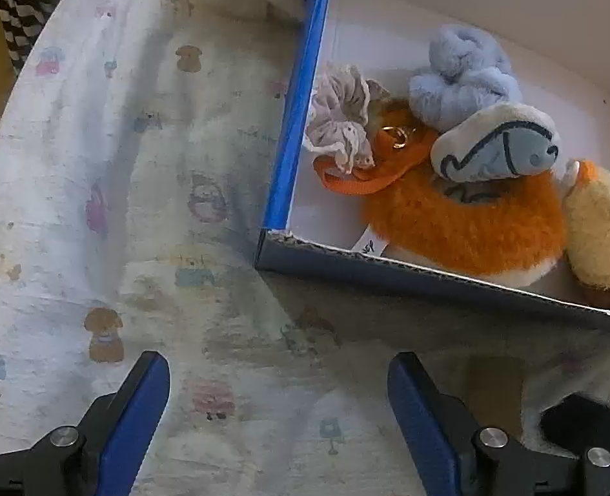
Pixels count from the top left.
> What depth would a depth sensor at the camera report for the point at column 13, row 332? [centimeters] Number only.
14.0
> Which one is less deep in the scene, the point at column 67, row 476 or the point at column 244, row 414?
point at column 67, row 476
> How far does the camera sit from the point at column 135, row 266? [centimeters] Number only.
18.9
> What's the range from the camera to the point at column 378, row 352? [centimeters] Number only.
19.7
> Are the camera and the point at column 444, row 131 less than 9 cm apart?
No.
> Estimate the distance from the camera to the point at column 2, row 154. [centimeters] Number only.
18.8
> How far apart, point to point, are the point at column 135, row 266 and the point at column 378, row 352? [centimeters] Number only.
13.1
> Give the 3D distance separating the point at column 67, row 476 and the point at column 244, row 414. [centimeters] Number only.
12.1
